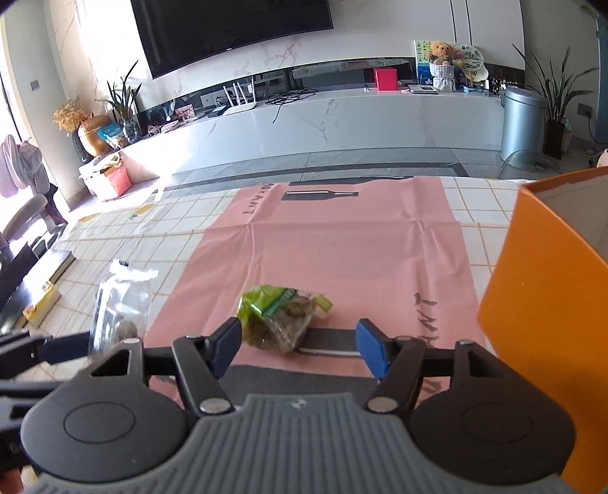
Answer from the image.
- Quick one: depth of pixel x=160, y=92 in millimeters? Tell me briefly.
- Around 1614 mm.
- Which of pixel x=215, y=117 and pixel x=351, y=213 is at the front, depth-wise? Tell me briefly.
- Pixel x=351, y=213 is closer.
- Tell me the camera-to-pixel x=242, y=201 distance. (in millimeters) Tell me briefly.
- 378 mm.
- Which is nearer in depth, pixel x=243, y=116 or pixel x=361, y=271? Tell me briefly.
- Looks like pixel x=361, y=271.
